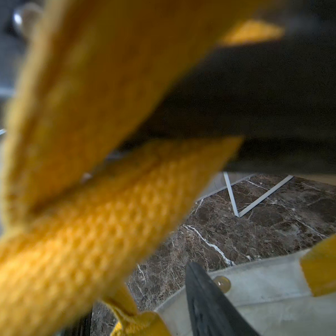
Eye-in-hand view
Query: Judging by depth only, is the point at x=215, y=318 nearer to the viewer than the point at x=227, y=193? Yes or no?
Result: yes
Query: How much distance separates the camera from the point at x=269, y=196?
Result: Somewhere near 54.9 centimeters.
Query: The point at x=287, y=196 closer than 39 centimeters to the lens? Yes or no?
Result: no
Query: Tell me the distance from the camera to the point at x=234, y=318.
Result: Its depth is about 6.6 centimeters.
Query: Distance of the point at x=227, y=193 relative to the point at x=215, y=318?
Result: That's roughly 56.5 centimeters.
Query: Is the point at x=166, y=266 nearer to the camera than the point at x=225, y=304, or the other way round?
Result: The point at x=225, y=304, it seems.
